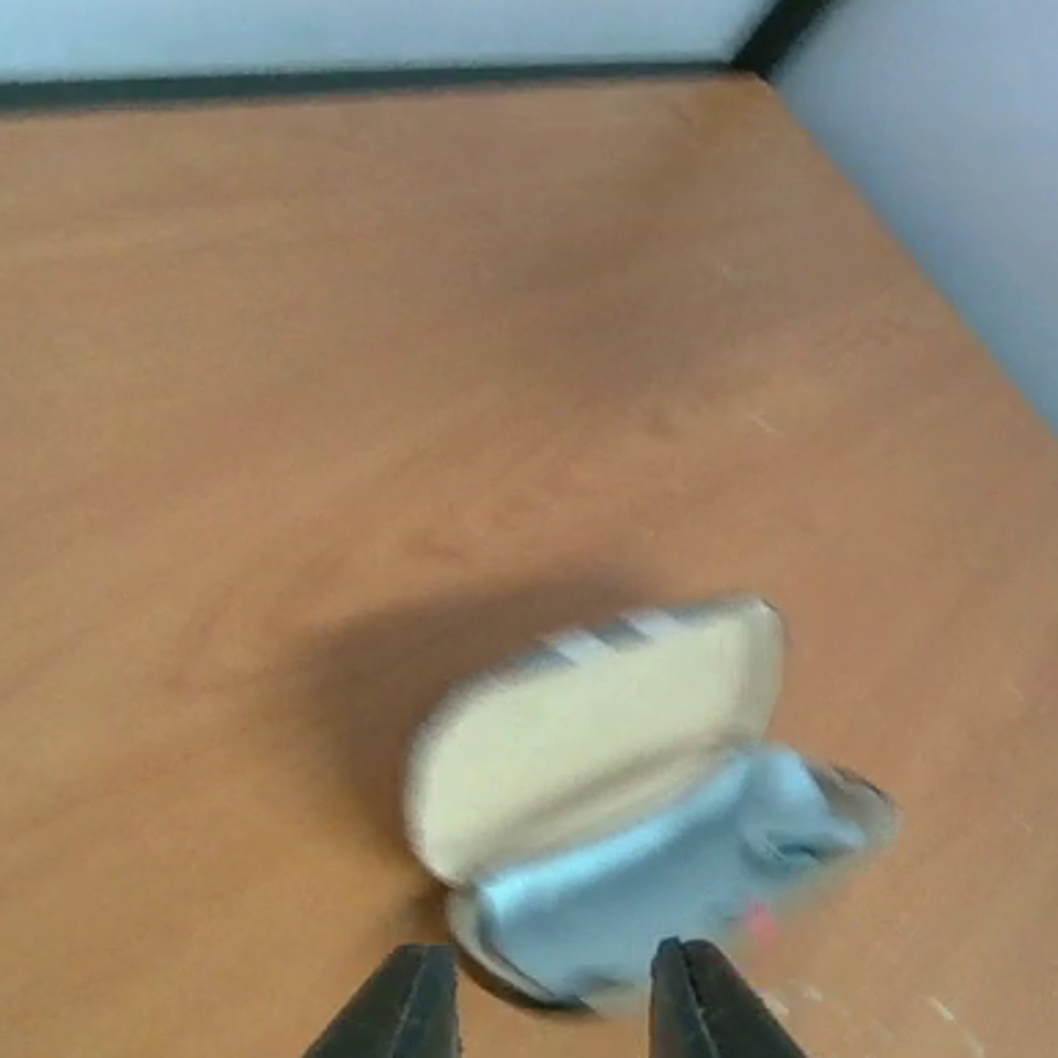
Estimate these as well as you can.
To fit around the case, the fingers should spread 0.09 metres.
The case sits 0.33 metres from the camera.
